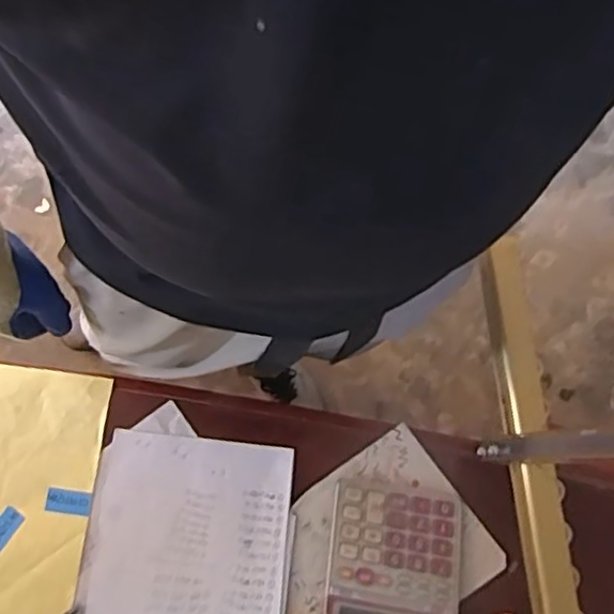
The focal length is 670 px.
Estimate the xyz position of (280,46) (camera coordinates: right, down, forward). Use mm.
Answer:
(-9, -76, 196)

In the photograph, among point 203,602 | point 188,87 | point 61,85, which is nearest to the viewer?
point 188,87

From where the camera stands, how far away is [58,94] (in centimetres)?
25.6

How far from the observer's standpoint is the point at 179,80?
0.732 feet

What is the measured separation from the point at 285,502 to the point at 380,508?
103mm

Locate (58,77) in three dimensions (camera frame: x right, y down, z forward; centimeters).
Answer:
(-9.5, -8.8, 24.6)

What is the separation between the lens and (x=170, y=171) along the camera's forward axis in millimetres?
260

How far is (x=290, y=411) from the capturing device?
793mm

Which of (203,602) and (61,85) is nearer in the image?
(61,85)

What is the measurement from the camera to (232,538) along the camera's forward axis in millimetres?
743

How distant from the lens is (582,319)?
1.452 metres

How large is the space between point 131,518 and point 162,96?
61.5 cm

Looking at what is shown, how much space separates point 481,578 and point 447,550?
46 millimetres

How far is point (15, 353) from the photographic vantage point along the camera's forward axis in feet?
4.445

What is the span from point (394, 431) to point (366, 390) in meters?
0.573

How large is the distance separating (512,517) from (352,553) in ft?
0.593

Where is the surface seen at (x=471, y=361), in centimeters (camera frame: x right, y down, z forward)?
(31.8, 10.7, 141.2)

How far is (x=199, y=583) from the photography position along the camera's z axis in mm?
726

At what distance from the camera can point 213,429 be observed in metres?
0.780

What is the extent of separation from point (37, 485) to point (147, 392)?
0.163m

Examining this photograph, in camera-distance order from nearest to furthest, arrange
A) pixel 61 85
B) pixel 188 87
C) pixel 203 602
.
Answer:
pixel 188 87 → pixel 61 85 → pixel 203 602
